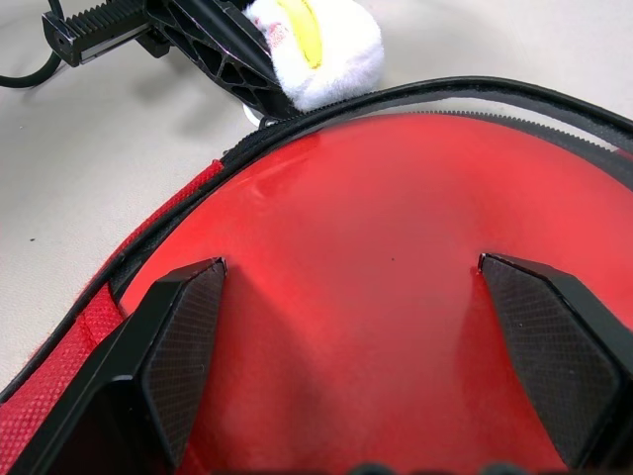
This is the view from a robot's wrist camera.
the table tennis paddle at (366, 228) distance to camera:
11 cm.
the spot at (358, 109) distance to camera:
14 cm.
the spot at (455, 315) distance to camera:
9 cm.
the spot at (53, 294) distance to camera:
13 cm.
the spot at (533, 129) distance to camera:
14 cm.
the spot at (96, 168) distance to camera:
16 cm.
